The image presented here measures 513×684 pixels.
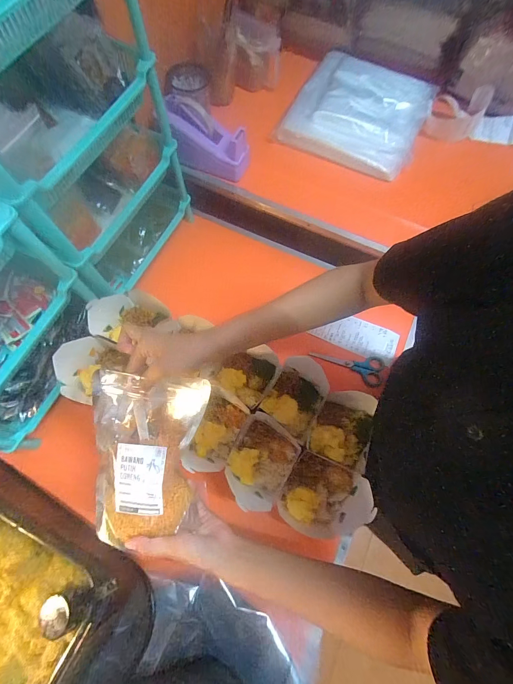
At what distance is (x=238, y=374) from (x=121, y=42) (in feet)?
1.73

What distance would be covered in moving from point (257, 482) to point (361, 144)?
735 mm

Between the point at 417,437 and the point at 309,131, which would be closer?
the point at 417,437

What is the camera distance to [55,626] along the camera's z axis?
433 mm

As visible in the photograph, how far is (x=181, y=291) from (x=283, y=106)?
655 mm

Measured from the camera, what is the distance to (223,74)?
72.2cm

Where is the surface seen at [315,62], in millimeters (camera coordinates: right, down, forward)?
(162, -764, 834)

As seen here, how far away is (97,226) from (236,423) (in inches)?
17.25

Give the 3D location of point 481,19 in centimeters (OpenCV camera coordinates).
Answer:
(51.1, -73.4, 69.4)

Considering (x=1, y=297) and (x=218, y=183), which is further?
(x=218, y=183)

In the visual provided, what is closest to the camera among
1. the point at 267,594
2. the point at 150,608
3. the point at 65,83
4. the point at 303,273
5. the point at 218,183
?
the point at 267,594

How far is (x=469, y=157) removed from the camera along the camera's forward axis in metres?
0.76

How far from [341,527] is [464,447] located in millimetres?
219

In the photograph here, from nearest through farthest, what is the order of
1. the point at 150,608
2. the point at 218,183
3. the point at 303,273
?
the point at 150,608 < the point at 218,183 < the point at 303,273

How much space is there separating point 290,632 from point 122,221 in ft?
2.33

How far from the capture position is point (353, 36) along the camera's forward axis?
80.4 centimetres

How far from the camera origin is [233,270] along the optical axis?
0.72 meters

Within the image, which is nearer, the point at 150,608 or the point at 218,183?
the point at 150,608

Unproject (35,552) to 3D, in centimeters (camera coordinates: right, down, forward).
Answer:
(-34.7, 33.0, 47.9)

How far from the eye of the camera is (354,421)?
55.5 centimetres

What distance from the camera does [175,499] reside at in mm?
400

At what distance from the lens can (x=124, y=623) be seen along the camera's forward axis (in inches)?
18.15

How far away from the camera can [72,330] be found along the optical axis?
582 millimetres
